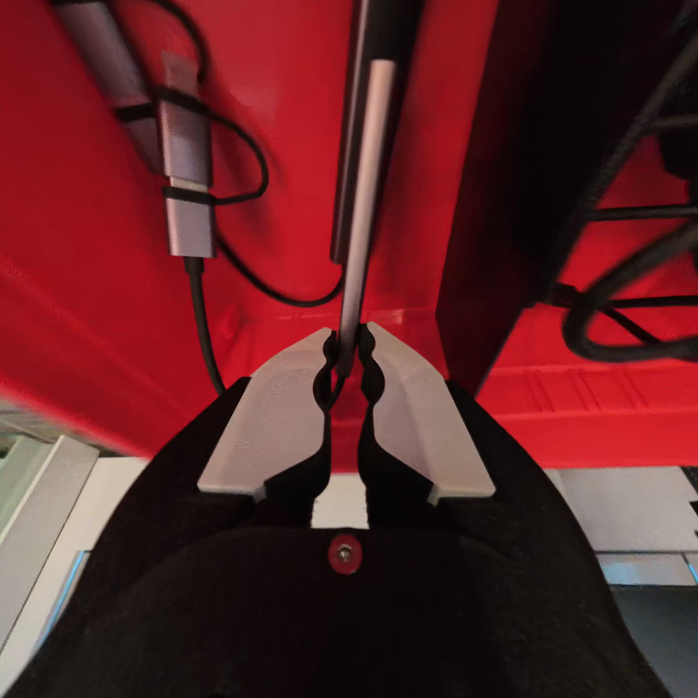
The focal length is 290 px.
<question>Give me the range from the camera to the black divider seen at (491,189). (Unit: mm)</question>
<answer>99 mm.</answer>
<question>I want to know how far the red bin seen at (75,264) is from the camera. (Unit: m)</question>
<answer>0.093 m.</answer>
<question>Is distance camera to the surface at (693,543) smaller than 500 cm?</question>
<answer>Yes.</answer>
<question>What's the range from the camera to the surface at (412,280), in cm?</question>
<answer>17.6 cm.</answer>
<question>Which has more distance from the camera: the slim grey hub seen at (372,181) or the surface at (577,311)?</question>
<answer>The slim grey hub seen at (372,181).</answer>
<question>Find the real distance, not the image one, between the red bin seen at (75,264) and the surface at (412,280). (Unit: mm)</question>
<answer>151 mm.</answer>
